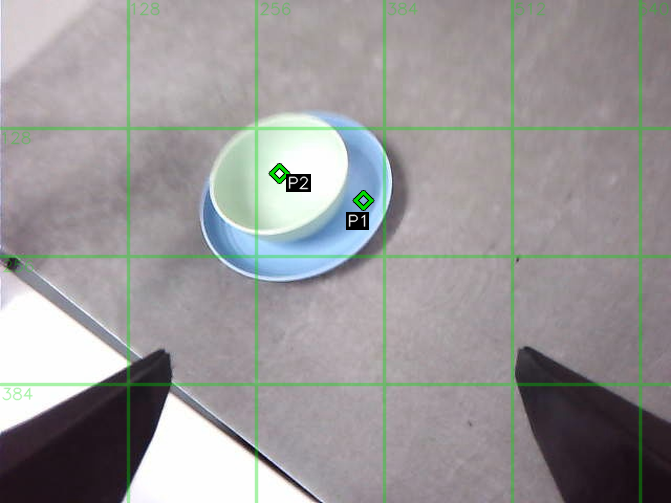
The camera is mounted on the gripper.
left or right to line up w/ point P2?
Left
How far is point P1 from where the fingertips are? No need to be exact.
35 cm
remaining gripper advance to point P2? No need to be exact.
39 cm
